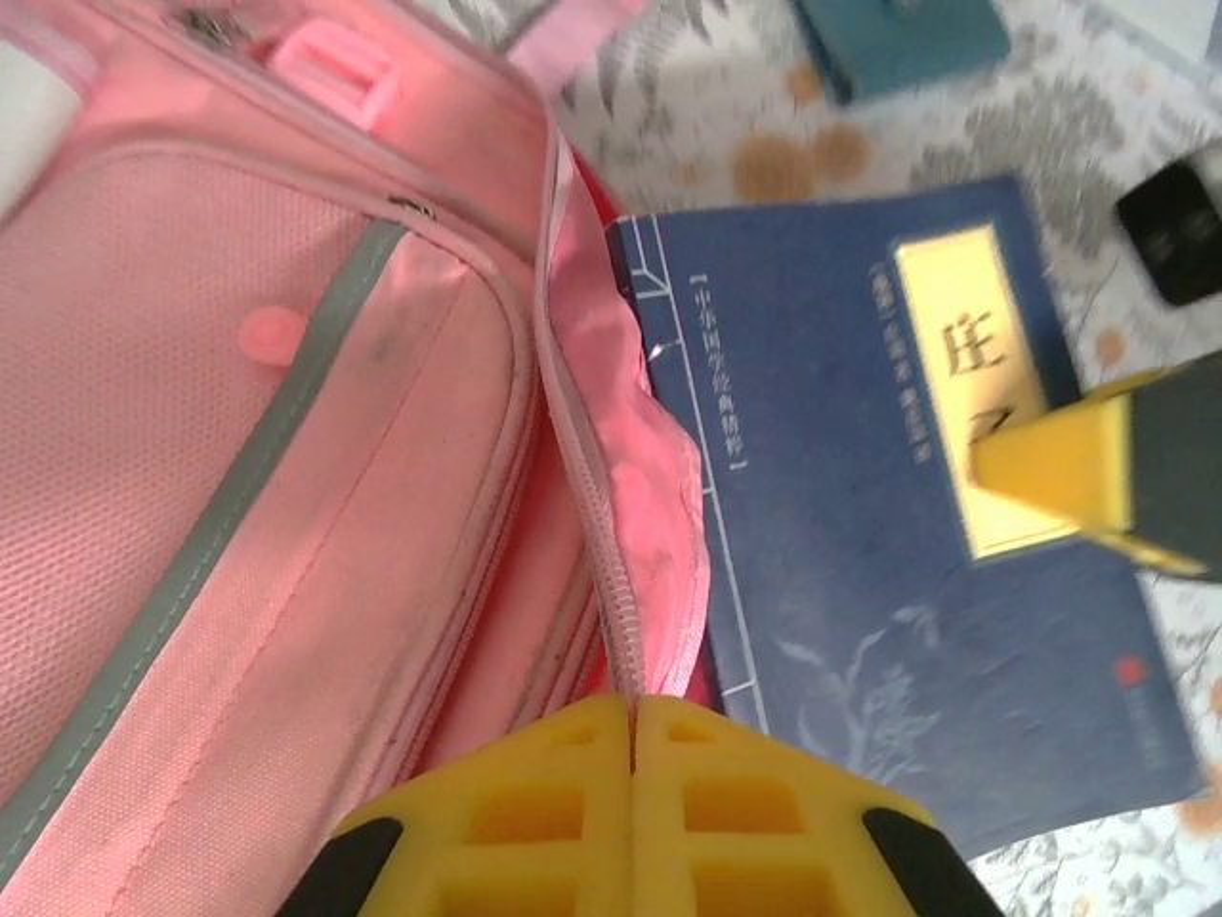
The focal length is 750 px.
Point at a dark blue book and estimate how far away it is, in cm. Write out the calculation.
Pixel: (913, 629)
Edges: (817, 204), (991, 846)
Size in pixels = √((991 − 817)² + (846 − 204)²) = 665 px
Physical size ≈ 18.3 cm
Distance from the camera = focal length × physical size ÷ size in pixels = 750 × 18.3 ÷ 665 = 20.6 cm
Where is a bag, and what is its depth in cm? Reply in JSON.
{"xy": [340, 167], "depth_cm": 19.9}
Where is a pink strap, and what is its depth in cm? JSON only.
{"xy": [562, 39], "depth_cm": 33.7}
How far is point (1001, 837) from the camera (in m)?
0.20
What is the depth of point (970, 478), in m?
0.21
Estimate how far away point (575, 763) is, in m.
0.07
